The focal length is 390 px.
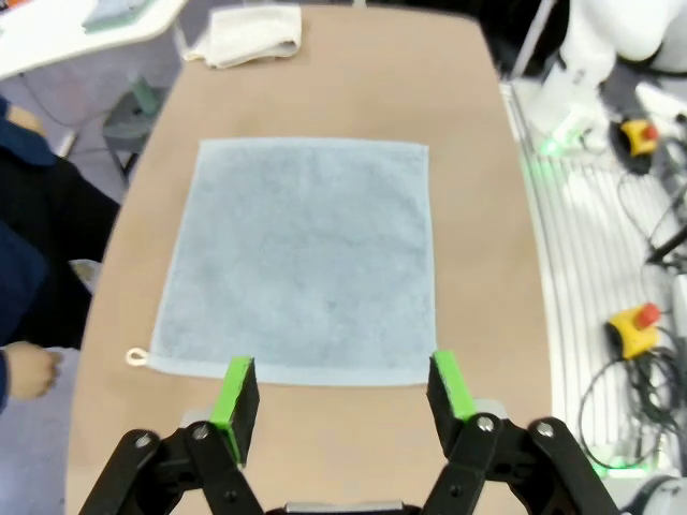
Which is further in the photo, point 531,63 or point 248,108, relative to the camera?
point 531,63

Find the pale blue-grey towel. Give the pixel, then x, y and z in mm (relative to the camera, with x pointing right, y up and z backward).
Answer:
(300,259), at (-51, 8, -481)

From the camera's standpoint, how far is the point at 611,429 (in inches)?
20.07

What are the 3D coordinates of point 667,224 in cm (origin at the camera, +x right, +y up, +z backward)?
(76.5, 9.6, -68.3)

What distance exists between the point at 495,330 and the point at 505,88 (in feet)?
2.19

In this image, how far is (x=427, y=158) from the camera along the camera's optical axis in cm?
55.0

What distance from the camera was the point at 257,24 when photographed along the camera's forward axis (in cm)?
66.8

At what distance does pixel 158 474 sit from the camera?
0.09 meters

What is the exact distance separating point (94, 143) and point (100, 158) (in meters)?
0.14

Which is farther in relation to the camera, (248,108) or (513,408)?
(248,108)

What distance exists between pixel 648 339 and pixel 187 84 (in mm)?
934

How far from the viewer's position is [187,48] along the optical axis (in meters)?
1.08

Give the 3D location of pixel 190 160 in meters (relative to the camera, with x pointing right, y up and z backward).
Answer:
(-0.229, 0.160, -0.549)

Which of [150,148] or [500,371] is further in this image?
[150,148]

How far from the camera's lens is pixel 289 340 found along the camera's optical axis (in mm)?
439

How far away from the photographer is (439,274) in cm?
47.4

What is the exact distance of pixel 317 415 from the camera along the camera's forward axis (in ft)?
1.33

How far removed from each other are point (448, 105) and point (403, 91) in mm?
80
